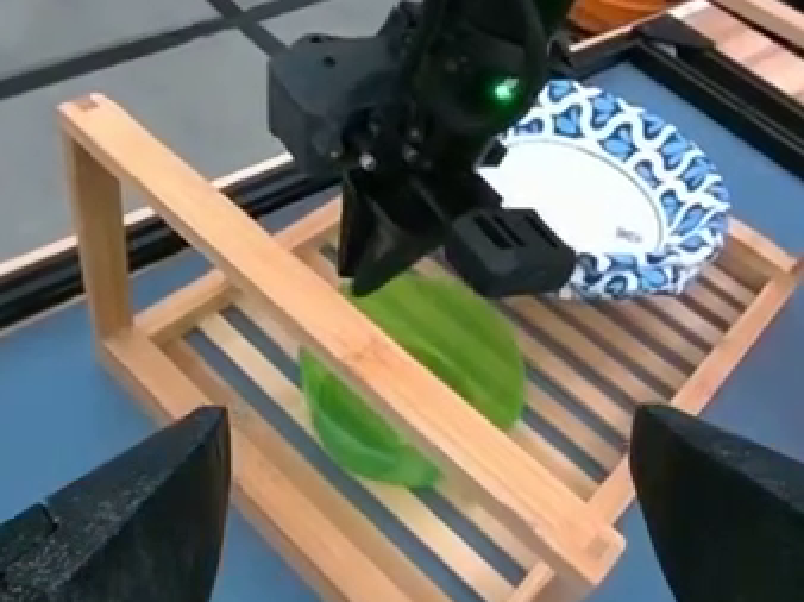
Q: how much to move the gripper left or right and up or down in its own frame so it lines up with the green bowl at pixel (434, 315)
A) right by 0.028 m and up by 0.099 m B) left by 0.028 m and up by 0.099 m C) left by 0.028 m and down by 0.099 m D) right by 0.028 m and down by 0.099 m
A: D) right by 0.028 m and down by 0.099 m
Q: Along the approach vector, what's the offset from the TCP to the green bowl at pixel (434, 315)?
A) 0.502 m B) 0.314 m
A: B) 0.314 m
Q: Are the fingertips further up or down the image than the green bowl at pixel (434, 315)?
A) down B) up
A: A) down
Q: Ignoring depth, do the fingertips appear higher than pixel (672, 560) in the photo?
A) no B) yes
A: B) yes
